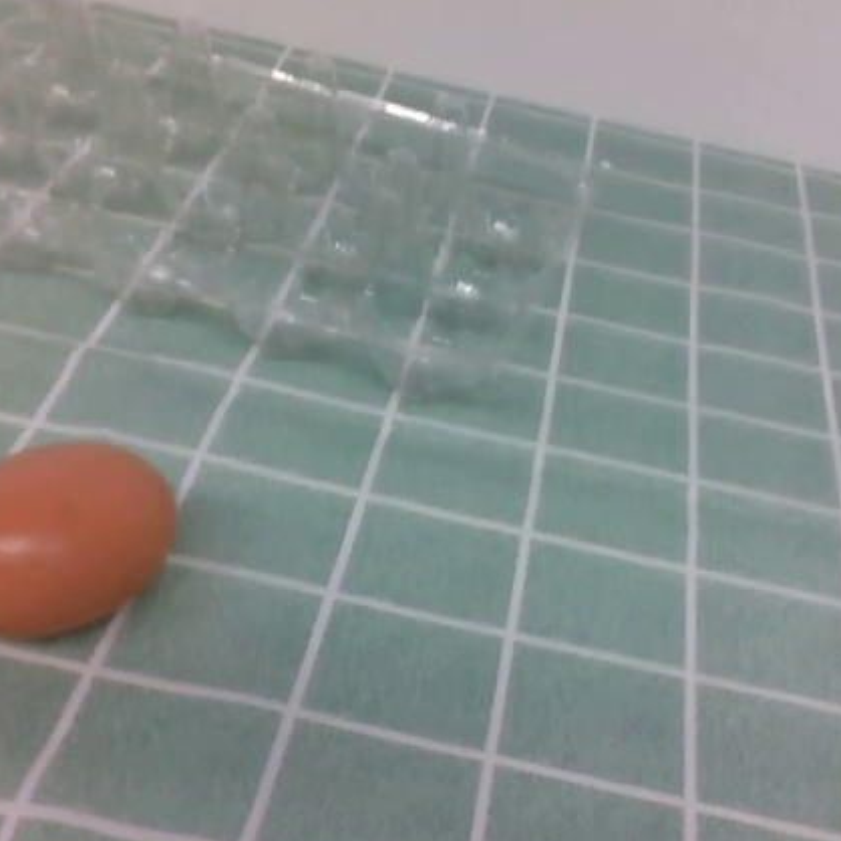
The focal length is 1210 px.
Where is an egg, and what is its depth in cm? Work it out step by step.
Position in the image: (65, 528)
Opposite edges: (8, 460), (89, 622)
Size in pixels = sqrt((89 - 8)**2 + (622 - 460)**2) = 181 px
Real size ~ 4.4 cm
Distance = focal length * real size / size in pixels = 1210 * 4.4 / 181 = 29.4 cm
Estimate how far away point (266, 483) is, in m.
0.339
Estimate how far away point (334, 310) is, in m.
0.416
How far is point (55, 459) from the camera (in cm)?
29.0
